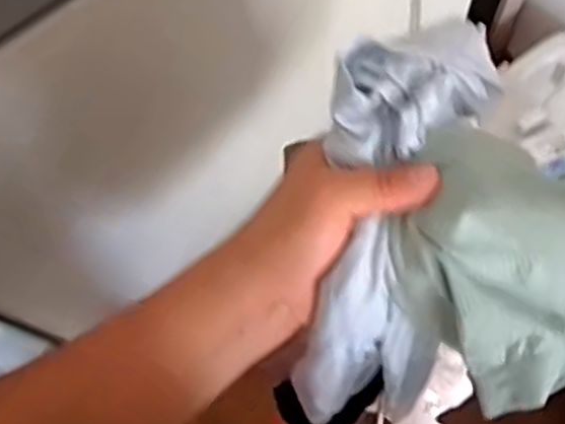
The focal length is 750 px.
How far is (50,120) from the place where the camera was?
0.986 meters

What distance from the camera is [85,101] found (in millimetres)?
1006

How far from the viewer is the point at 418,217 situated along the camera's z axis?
13.69 inches

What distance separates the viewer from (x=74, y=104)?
0.998 meters

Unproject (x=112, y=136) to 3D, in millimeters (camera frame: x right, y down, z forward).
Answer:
(-221, -101, 1050)

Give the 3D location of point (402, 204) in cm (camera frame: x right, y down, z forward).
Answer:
(5.7, -0.4, 34.8)

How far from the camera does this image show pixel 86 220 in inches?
42.50

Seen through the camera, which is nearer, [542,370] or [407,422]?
[542,370]

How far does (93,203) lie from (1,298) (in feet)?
0.548

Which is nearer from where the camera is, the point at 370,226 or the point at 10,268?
the point at 370,226

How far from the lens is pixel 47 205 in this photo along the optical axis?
1038 mm

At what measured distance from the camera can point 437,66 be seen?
1.153 feet

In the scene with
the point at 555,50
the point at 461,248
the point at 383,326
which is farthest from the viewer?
the point at 555,50

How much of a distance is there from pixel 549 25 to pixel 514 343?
1200 millimetres

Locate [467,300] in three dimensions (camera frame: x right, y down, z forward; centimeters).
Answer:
(8.7, 4.2, 34.5)

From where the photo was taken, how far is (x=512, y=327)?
1.153 ft

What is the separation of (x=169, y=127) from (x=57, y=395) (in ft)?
2.418

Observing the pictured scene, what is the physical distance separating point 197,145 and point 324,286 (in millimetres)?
778

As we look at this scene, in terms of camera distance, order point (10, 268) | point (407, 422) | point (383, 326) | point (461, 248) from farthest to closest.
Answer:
point (10, 268)
point (407, 422)
point (383, 326)
point (461, 248)

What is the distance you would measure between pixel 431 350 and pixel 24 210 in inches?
28.11

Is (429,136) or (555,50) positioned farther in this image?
(555,50)

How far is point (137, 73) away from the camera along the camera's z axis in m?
1.029

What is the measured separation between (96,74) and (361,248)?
718 millimetres
